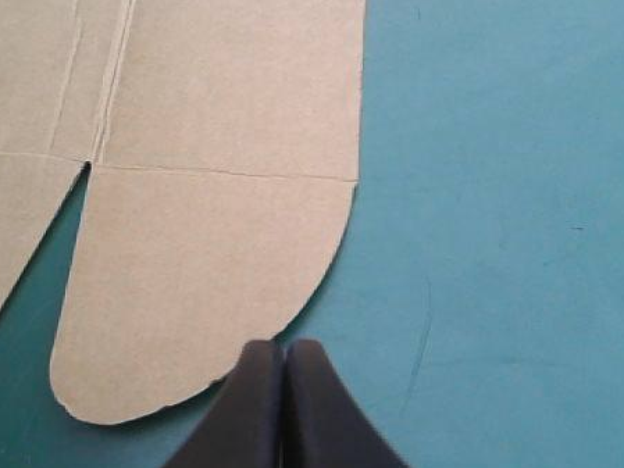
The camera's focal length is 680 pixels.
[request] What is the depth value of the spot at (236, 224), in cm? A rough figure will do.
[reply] 24
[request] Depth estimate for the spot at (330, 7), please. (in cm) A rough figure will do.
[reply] 28
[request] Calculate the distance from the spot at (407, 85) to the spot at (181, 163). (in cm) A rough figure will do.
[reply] 9
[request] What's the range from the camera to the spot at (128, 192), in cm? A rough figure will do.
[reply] 25
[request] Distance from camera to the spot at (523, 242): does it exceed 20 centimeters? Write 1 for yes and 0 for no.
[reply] 1
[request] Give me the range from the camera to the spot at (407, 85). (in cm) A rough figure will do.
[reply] 27
